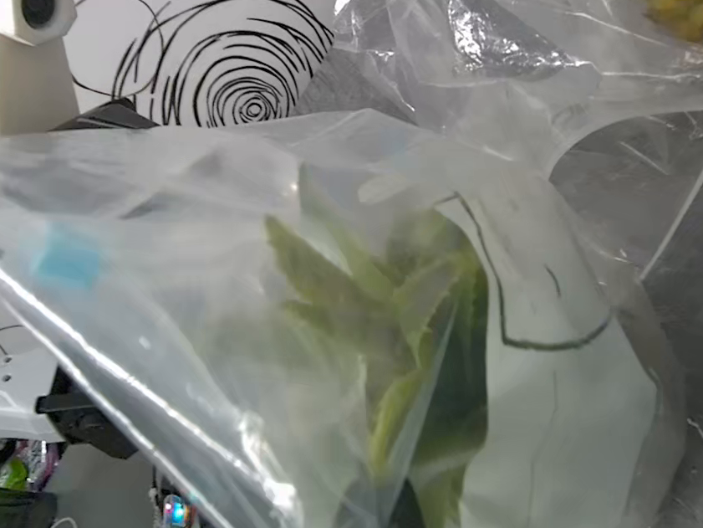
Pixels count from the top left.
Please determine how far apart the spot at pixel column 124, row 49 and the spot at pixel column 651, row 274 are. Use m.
Approx. 0.634 m
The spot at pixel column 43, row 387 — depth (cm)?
Approx. 48.0 cm
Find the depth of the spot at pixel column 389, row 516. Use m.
Approx. 0.086 m
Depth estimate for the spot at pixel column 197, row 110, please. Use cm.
Approx. 74.1 cm
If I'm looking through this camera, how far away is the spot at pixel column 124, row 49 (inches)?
Approx. 26.6 in
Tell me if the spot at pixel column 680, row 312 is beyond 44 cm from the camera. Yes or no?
No
